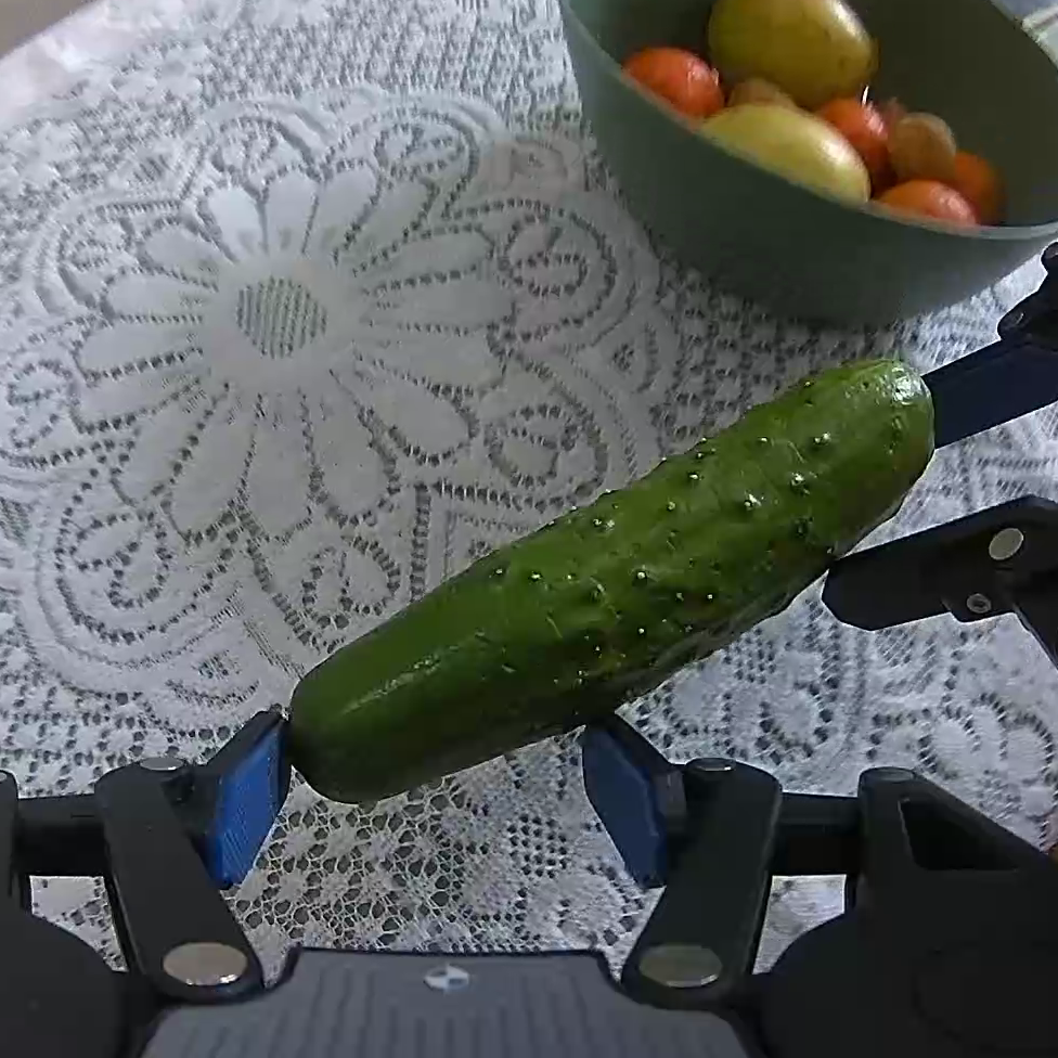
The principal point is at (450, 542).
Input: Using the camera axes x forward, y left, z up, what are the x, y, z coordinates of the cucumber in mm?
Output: (139, -26, -12)
